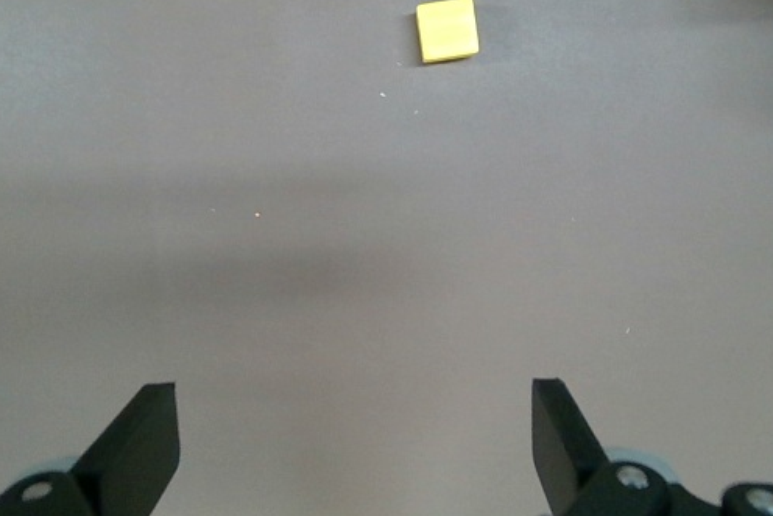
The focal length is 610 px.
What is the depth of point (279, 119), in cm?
59.2
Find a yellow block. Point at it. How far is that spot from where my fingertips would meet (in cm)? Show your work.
Where the fingertips would meet: pixel (355, 392), depth ≈ 16.4 cm
Yellow block: pixel (448, 30), depth ≈ 53.6 cm
Ahead = object depth - fingertip depth = 53.6 - 16.4 = 37.2 cm
Right of the fingertips ≈ 5.8 cm
Down from the fingertips ≈ -18.6 cm
Distance = sqrt(ahead^2 + right^2 + down^2) = sqrt(37.2^2 + 5.8^2 + (-18.6)^2) = 42.0 cm
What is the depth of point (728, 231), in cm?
59.3
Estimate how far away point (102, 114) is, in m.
0.597
